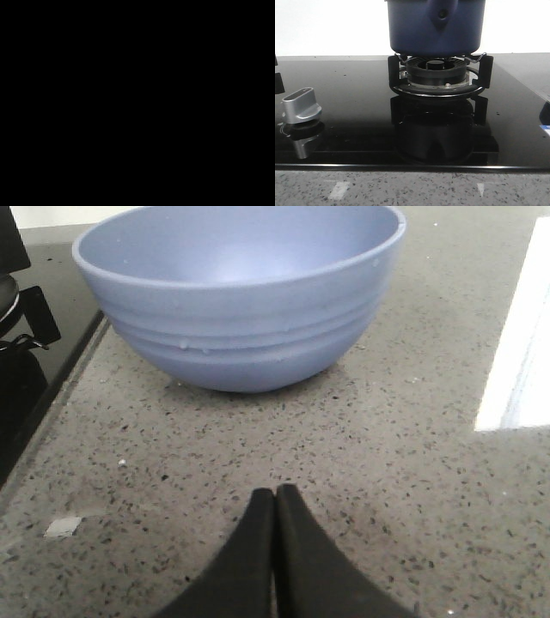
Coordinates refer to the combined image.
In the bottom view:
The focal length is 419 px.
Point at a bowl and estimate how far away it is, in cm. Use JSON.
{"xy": [241, 301], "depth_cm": 14.6}
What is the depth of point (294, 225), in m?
0.28
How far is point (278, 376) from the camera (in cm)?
18.6
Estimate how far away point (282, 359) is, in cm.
17.4
